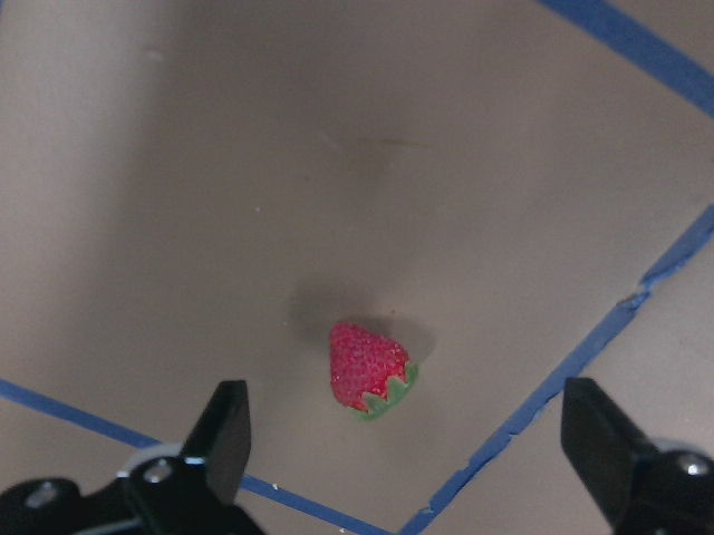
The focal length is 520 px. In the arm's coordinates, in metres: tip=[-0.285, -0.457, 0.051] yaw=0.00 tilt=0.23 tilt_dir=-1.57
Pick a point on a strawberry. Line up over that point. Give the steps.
Strawberry: pixel (373, 373)
Going straight down, the gripper lands at: (397, 317)
Offset right in the image ≈ -0.010 m
Offset up in the image ≈ -0.009 m
Image right, in the arm's axes = (cos(yaw), sin(yaw)) = (cos(0.00), sin(0.00)) = (1.000, 0.000)
Image up, in the arm's axes = (-sin(yaw), cos(yaw)) = (0.000, 1.000)
Move = offset right × image right + offset up × image up = -0.010 × (1.000, 0.000) + (-0.009) × (0.000, 1.000) = (-0.010, -0.009) m
Goal = tip + move = (-0.285, -0.457) + (-0.010, -0.009) = (-0.295, -0.466) m
Length of the move = √((-0.010)² + (-0.009)²) = 0.013 m
Lined up to begin with (within 0.02 m)? 0.013 < 0.02, so yes
